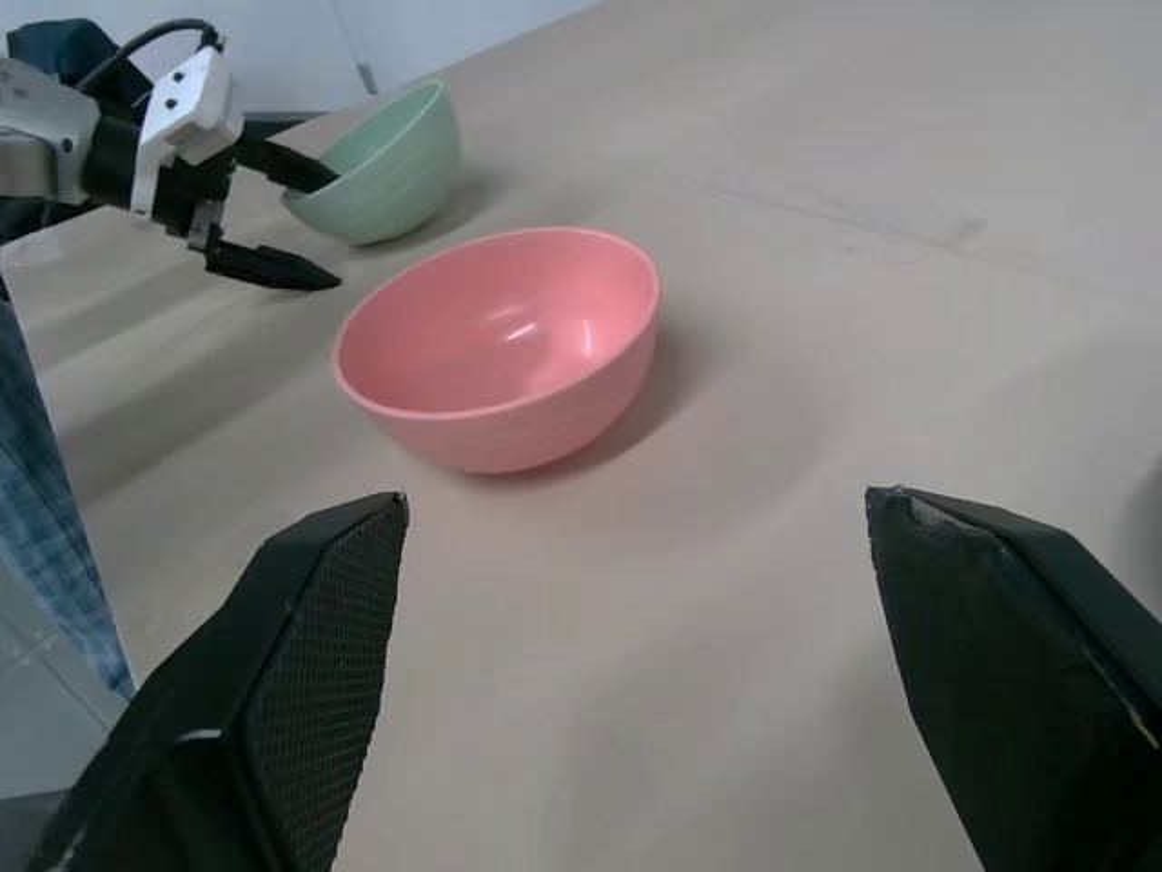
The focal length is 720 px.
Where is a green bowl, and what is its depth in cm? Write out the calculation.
Pixel: (396, 164)
Opposite edges: (319, 231), (455, 122)
Size in pixels = sqrt((455 - 319)^2 + (231 - 122)^2) = 174 px
Real size: about 10.9 cm
Depth = focal length * real size / size in pixels = 720 * 10.9 / 174 = 45.1 cm
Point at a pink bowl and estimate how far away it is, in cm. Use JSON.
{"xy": [494, 358], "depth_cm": 32.0}
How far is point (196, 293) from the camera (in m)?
0.473
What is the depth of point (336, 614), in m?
0.075
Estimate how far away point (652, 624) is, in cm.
21.6
